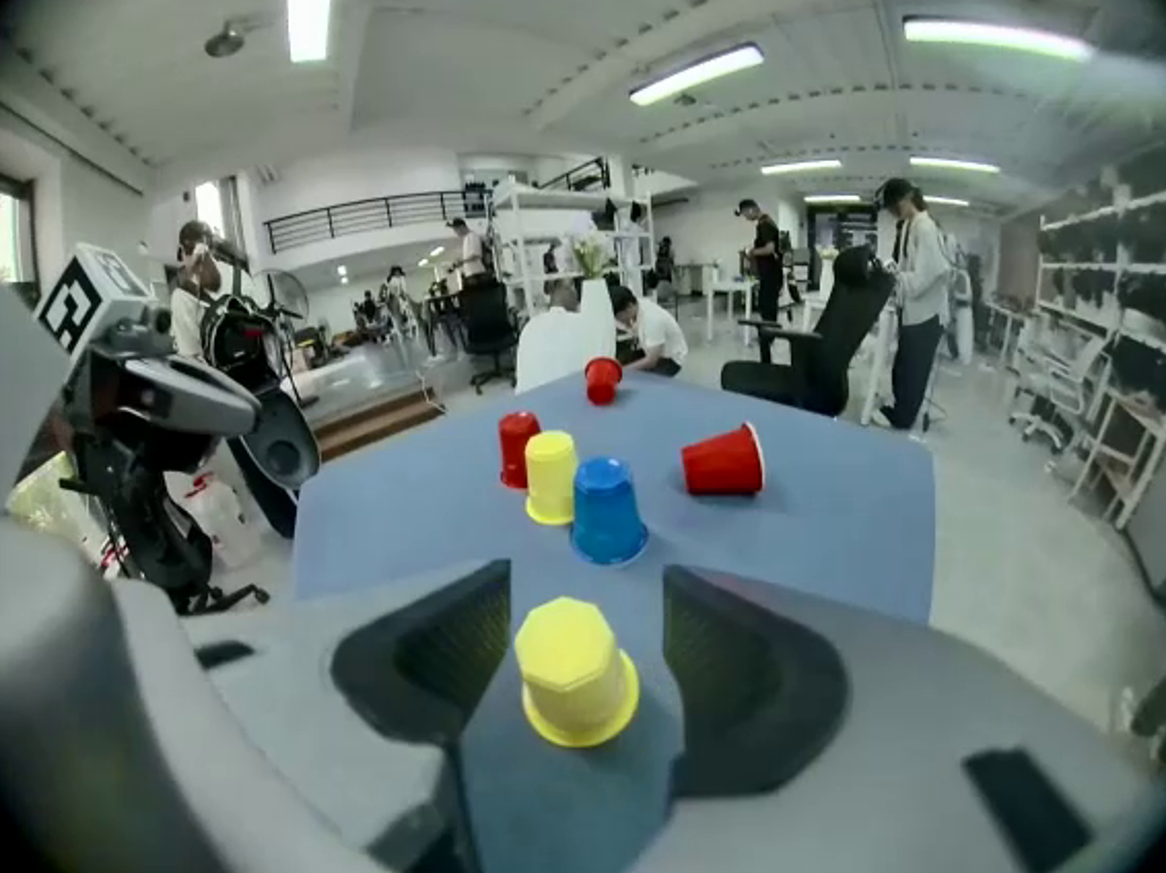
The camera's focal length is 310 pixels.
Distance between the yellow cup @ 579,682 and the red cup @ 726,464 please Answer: 24.2 centimetres
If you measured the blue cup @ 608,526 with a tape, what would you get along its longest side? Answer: 9.2 centimetres
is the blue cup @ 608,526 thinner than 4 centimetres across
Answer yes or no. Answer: no
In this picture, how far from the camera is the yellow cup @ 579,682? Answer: 11.3 centimetres
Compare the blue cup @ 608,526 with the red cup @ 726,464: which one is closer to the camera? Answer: the blue cup
